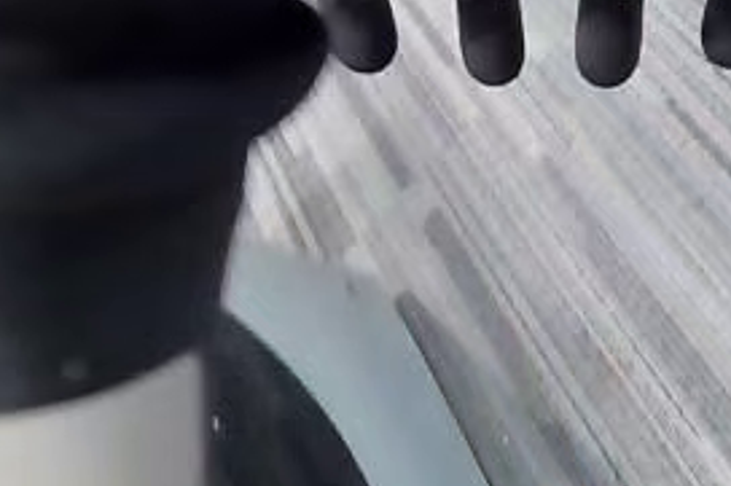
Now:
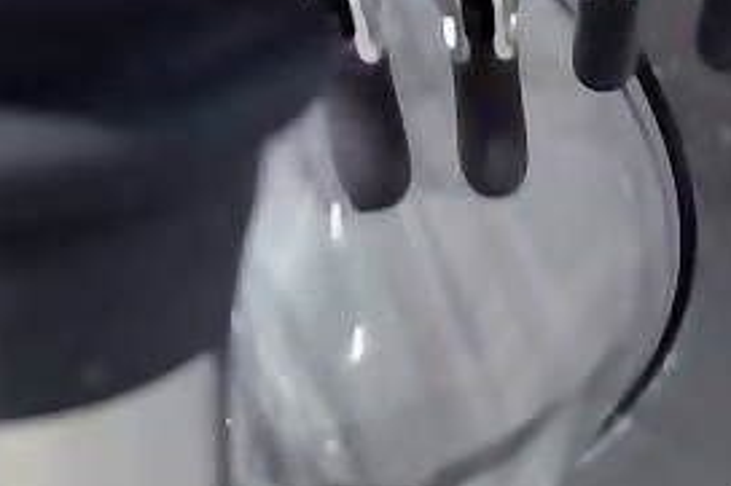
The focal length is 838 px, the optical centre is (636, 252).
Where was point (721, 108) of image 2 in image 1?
out of view
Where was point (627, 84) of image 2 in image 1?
out of view
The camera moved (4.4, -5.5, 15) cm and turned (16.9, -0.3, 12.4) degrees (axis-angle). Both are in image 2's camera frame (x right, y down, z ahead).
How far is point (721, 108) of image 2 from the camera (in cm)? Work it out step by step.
Same point in image 1: out of view, so can't triangulate
Depth by eye ≈ 19.1 cm
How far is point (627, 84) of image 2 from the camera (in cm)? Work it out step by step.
Same point in image 1: out of view, so can't triangulate
Depth by eye ≈ 20.3 cm
